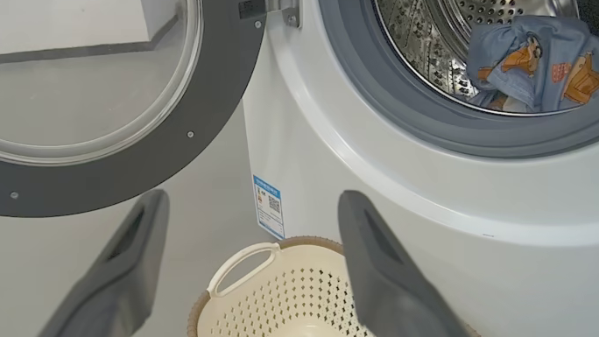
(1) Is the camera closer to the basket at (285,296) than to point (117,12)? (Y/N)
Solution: N
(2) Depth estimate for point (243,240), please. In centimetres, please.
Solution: 74.6
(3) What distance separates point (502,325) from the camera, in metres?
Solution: 0.464
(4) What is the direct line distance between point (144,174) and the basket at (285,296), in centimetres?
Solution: 24.9
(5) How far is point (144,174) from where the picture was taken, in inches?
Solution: 18.7
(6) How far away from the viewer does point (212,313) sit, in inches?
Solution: 19.3
